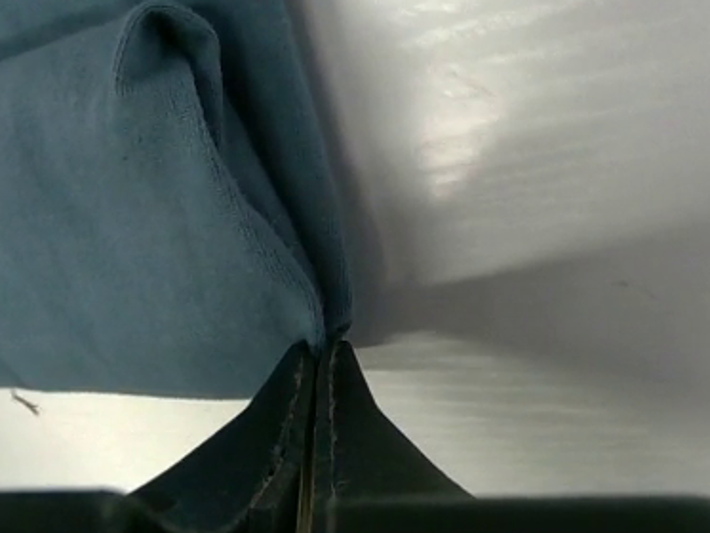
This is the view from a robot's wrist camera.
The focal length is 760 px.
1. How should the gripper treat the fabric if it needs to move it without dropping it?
It should keep a firm pinch on the folded edge and lift slowly so the fabric doesn't slip out.
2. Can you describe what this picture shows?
A dark two-fingered gripper is at the edge of a folded blue-grey cloth lying on a shiny, pale surface.
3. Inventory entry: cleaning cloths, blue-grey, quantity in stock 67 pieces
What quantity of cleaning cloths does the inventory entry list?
The entry lists 67 pieces in stock.
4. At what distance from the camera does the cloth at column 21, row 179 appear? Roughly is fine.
7 in.
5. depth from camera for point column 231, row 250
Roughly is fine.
6 in.
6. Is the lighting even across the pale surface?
No, it has bright glare in some places and soft shadows in others.
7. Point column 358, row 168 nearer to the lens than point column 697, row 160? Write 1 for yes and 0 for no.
0
